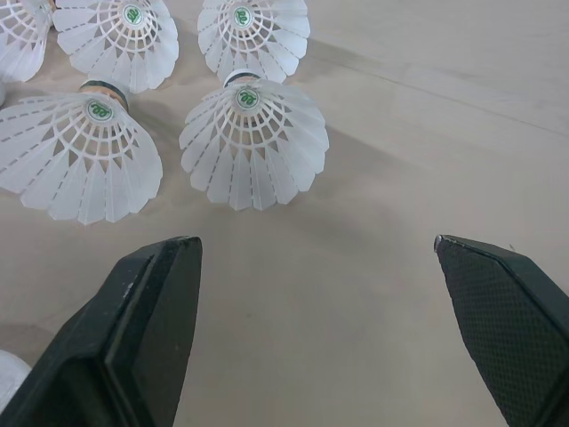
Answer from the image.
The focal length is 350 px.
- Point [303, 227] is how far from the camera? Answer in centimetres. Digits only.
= 16.4
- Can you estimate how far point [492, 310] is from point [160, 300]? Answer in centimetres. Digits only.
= 6.9
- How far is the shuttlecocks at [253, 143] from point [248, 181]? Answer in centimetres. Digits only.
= 2.0
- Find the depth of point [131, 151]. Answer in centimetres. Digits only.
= 17.5
